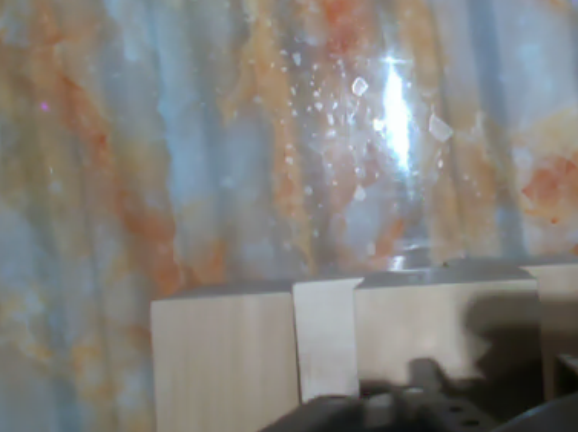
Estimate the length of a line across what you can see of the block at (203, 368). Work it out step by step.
Real span ≈ 5.8 cm
Opposite edges: (154, 372), (296, 362)
Apparent span = √((296 − 154)² + (372 − 362)²) = 142 px
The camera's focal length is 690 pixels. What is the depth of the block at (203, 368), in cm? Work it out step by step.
Distance = focal length × real span ÷ apparent span = 690 × 5.8 ÷ 142 = 28.2 cm
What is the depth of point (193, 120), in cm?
33.9
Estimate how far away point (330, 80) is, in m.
0.334
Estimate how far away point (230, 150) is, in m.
0.338
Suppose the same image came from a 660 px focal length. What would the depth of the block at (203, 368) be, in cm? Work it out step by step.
Distance = focal length × real span ÷ apparent span = 660 × 5.8 ÷ 142 = 27.0 cm
